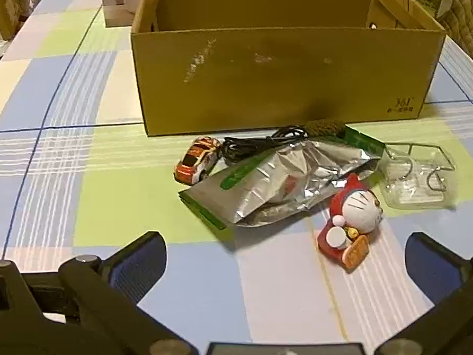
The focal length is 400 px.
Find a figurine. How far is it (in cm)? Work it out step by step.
Pixel: (354, 207)
Edge pixels: (336, 260), (365, 185)
Apparent span = √((365 - 336)² + (260 - 185)²) = 80 px
Actual span ≈ 6.8 cm
Depth = focal length × actual span / apparent span = 400 × 6.8 / 80 = 34.0 cm
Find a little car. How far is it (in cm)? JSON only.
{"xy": [201, 157], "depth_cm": 38.3}
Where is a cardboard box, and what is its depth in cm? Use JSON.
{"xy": [237, 45], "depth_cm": 36.8}
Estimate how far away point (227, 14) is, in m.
0.56
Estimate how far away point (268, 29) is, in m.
0.36
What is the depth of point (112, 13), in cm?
58.9
